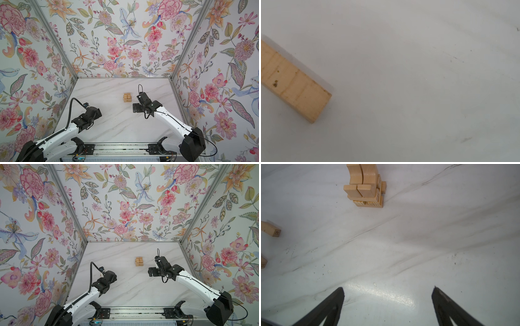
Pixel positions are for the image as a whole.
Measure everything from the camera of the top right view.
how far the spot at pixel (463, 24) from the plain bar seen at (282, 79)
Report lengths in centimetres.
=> Approx. 20.0 cm.
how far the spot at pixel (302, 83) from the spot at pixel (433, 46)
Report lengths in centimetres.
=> Approx. 13.9 cm.
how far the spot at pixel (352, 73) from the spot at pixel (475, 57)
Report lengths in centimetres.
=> Approx. 13.6 cm.
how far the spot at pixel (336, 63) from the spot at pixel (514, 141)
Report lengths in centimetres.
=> Approx. 18.4 cm.
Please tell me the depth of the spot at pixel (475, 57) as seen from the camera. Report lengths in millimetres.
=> Approx. 249 mm.
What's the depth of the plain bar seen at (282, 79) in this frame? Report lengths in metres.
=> Approx. 0.145 m.
